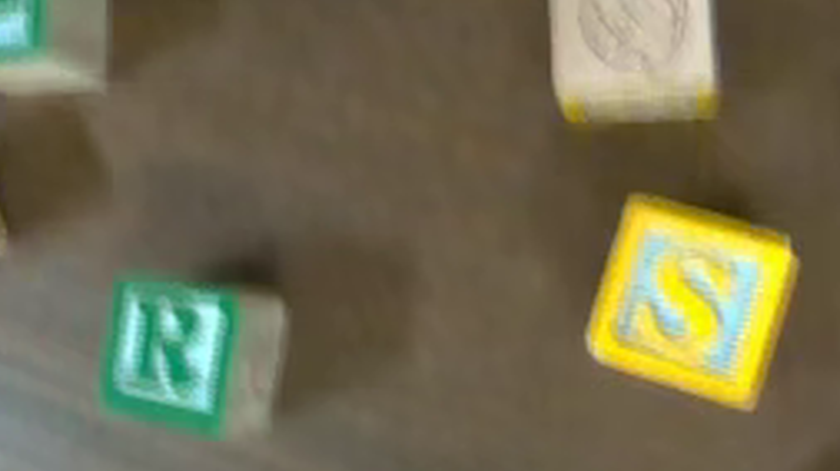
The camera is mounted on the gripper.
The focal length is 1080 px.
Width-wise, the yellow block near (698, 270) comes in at 1.3 inches.
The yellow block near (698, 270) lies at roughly 7.9 inches from the camera.
